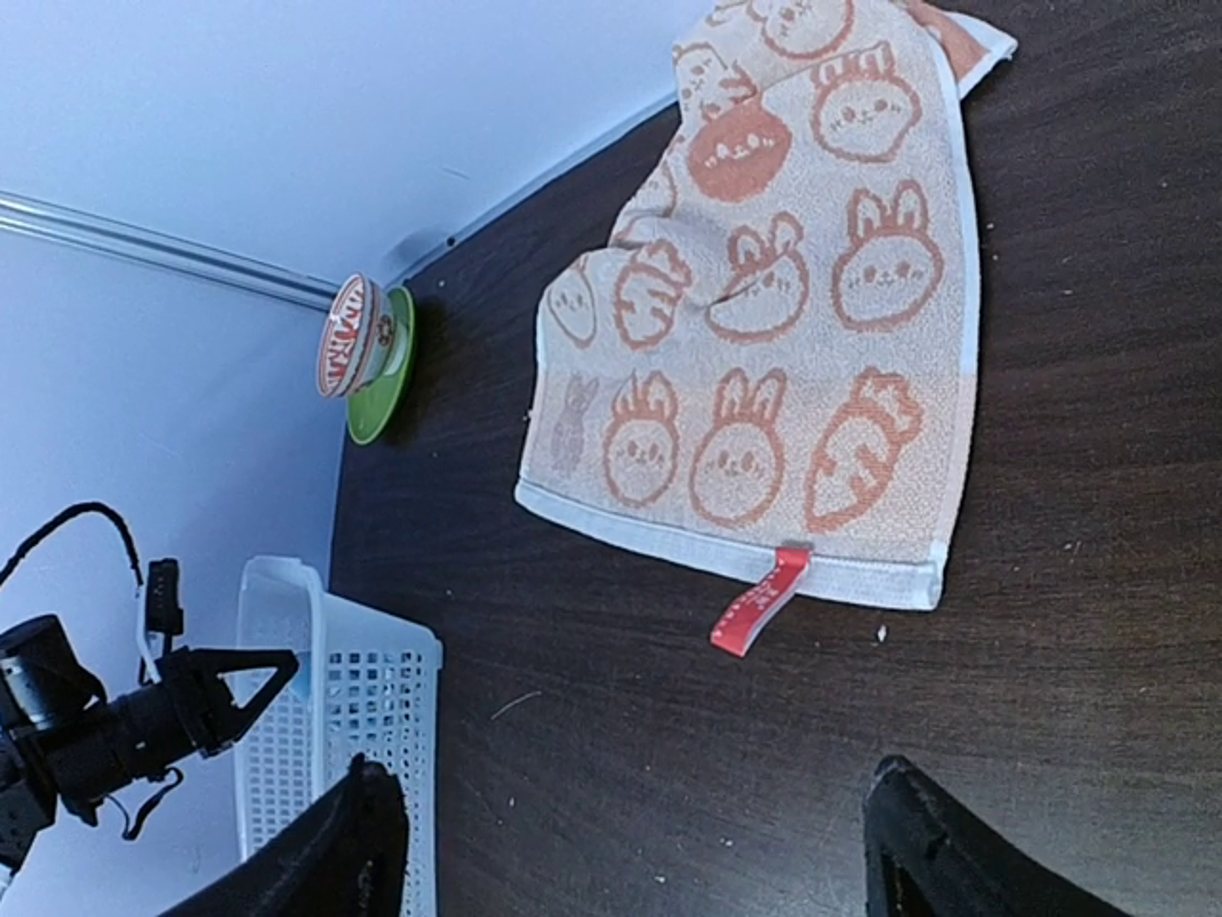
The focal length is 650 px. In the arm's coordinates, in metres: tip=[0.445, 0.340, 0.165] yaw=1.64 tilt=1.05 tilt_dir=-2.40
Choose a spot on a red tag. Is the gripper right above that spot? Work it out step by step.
Red tag: at (753, 610)
Spot straight below the gripper: (955, 709)
Offset right in the image: about -0.062 m
Offset up in the image: about 0.041 m
Image right, in the arm's axes = (cos(yaw), sin(yaw)) = (cos(1.64), sin(1.64)) = (-0.069, 0.998)
Image up, in the arm's axes = (-sin(yaw), cos(yaw)) = (-0.998, -0.069)
Move = offset right * image right + offset up * image up = -0.062 * (-0.069, 0.998) + 0.041 * (-0.998, -0.069) = (-0.037, -0.065) m
Target = tip + move = (0.445, 0.340) + (-0.037, -0.065) = (0.408, 0.275) m
Length of the move = sqrt((-0.037)^2 + (-0.065)^2) = 0.075 m
Lined up (within 0.02 m)? 0.075 >= 0.02, so no
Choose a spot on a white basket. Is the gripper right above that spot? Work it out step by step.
White basket: at (363, 692)
Spot straight below the gripper: (955, 709)
Offset right in the image: about -0.322 m
Offset up in the image: about 0.003 m
Image right, in the arm's axes = (cos(yaw), sin(yaw)) = (cos(1.64), sin(1.64)) = (-0.069, 0.998)
Image up, in the arm's axes = (-sin(yaw), cos(yaw)) = (-0.998, -0.069)
Move = offset right * image right + offset up * image up = -0.322 * (-0.069, 0.998) + 0.003 * (-0.998, -0.069) = (0.019, -0.322) m
Target = tip + move = (0.445, 0.340) + (0.019, -0.322) = (0.464, 0.018) m
Length of the move = sqrt(0.019^2 + (-0.322)^2) = 0.323 m
Lined up (within 0.02 m)? 0.323 >= 0.02, so no
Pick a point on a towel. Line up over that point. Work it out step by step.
Towel: at (757, 386)
Spot straight below the gripper: (955, 709)
Offset right in the image: about -0.065 m
Offset up in the image: about 0.134 m
Image right, in the arm's axes = (cos(yaw), sin(yaw)) = (cos(1.64), sin(1.64)) = (-0.069, 0.998)
Image up, in the arm's axes = (-sin(yaw), cos(yaw)) = (-0.998, -0.069)
Move = offset right * image right + offset up * image up = -0.065 * (-0.069, 0.998) + 0.134 * (-0.998, -0.069) = (-0.129, -0.074) m
Target = tip + move = (0.445, 0.340) + (-0.129, -0.074) = (0.316, 0.266) m
Length of the move = sqrt((-0.129)^2 + (-0.074)^2) = 0.149 m
Lined up to begin with (within 0.02 m)? 0.149 >= 0.02, so no
